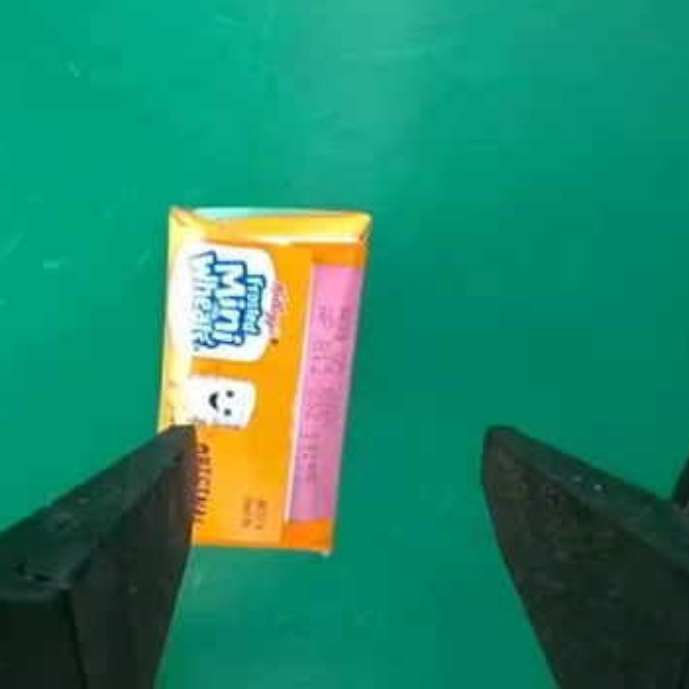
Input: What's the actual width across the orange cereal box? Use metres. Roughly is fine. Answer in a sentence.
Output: I'd estimate 0.04m.
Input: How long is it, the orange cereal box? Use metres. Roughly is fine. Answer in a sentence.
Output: It's 0.07m long.
